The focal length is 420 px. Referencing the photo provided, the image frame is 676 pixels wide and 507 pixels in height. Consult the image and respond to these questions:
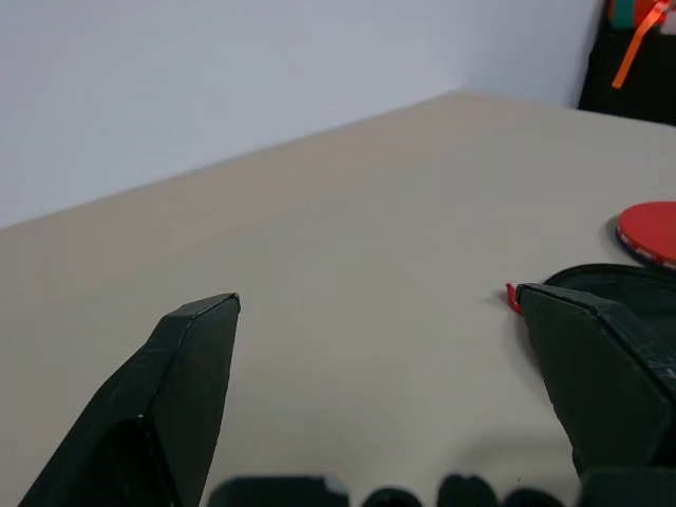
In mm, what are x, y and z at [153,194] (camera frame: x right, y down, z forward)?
(-213, -71, 481)

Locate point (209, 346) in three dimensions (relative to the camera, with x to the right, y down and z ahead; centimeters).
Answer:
(-2.5, 1.8, 8.3)

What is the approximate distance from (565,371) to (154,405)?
7.7cm

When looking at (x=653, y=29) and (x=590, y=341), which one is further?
(x=653, y=29)

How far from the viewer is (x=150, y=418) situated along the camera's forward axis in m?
0.059

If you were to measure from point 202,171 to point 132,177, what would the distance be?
8.3 centimetres

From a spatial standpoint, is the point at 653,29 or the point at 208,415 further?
the point at 653,29

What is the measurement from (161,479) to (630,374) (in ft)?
0.245

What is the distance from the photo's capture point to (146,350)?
6.9 centimetres

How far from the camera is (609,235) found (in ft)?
1.233

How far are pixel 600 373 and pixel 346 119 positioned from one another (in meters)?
0.671

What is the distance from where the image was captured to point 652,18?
964mm

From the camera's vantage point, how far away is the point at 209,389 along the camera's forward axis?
0.265ft

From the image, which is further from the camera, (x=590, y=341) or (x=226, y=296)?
(x=226, y=296)

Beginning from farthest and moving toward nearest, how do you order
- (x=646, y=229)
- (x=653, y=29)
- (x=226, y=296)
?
(x=653, y=29) > (x=646, y=229) > (x=226, y=296)

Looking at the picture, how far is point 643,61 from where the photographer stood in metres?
1.005

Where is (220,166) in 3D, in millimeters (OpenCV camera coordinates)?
(-155, -119, 549)

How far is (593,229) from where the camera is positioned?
383 mm

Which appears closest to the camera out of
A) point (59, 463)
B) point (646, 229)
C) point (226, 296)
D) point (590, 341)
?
point (59, 463)

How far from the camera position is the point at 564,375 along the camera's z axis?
0.277 feet

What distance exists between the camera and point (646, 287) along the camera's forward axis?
0.313m

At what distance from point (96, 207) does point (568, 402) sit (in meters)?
0.501
